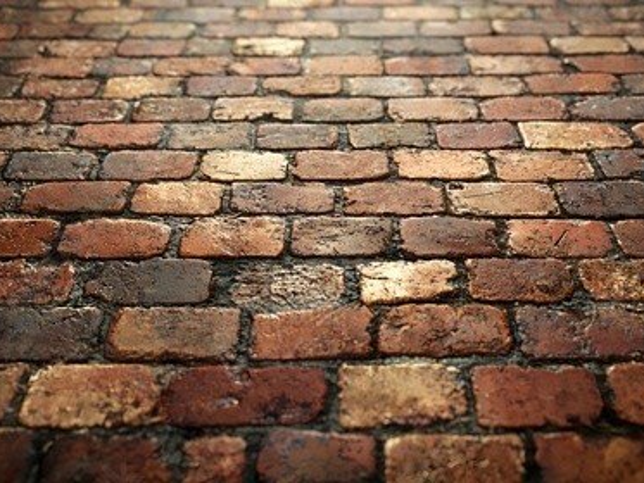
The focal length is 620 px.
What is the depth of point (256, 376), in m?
0.82
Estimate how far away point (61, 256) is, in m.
0.96
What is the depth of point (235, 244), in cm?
98.1
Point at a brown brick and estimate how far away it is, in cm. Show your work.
Pixel: (244, 395)
Opposite edges: (163, 399), (325, 392)
Size in the image = sqrt((325 - 163)**2 + (399 - 392)**2) = 162 px
Real size ~ 21.0 cm
Distance = focal length * real size / size in the image = 620 * 21.0 / 162 = 80.4 cm
